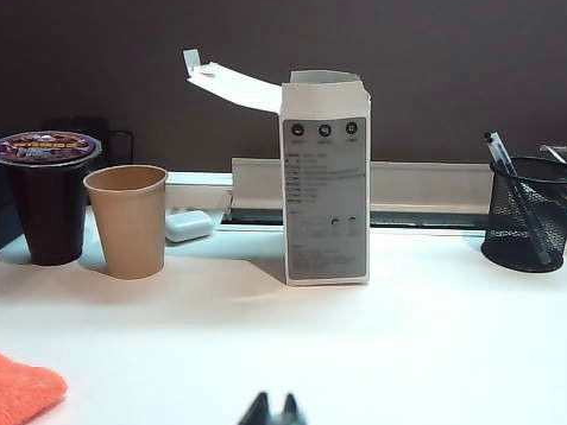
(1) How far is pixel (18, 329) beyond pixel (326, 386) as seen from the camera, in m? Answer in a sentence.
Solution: The offset in depth of pixel (18, 329) relative to pixel (326, 386) is 0.078 m.
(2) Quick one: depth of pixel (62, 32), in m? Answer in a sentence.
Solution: The camera is separated from pixel (62, 32) by 0.704 m.
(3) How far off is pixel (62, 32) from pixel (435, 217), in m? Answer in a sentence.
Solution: Pixel (435, 217) and pixel (62, 32) are 0.526 m apart.
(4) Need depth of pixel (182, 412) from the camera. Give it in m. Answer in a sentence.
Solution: Pixel (182, 412) is at a depth of 0.368 m.
